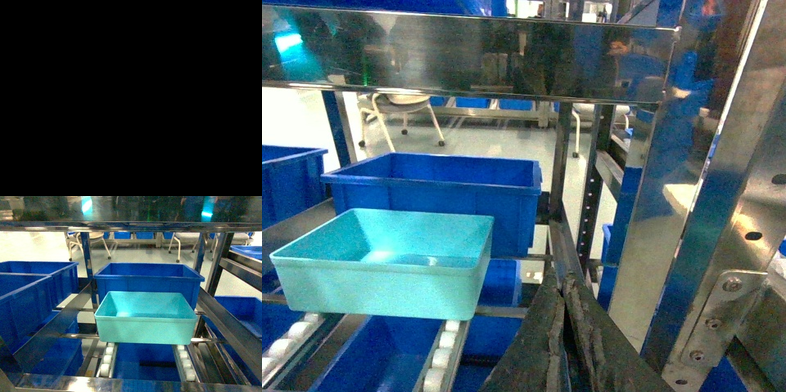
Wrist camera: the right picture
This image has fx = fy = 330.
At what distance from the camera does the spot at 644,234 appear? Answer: Approx. 0.264 metres.
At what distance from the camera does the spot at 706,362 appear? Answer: Approx. 0.327 metres.
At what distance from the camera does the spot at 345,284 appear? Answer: Approx. 0.508 metres.
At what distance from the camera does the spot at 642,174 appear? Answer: Approx. 0.226 metres.
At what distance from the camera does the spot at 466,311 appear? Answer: Approx. 0.521 metres.
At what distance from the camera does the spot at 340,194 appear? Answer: Approx. 0.716 metres.
